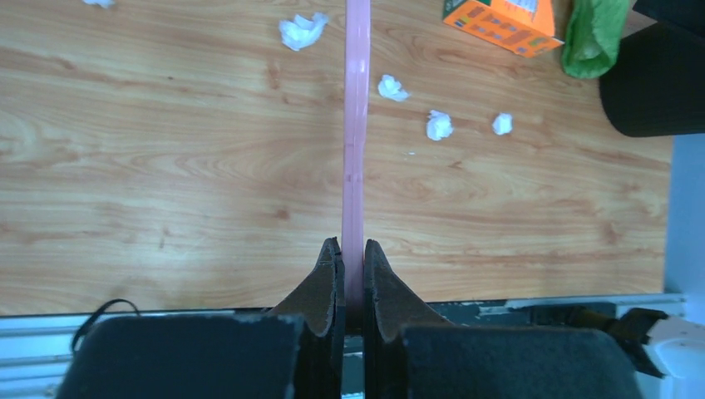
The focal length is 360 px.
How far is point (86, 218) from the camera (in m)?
0.375
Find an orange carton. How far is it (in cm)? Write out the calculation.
Location: (512, 22)
Edge pixels: (458, 28), (554, 28)
Size in pixels = 554 - 458 = 96 px
True size: about 13.0 cm
Depth = focal length * true size / size in pixels = 360 * 13.0 / 96 = 48.8 cm
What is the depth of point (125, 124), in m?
0.385
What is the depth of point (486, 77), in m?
0.548
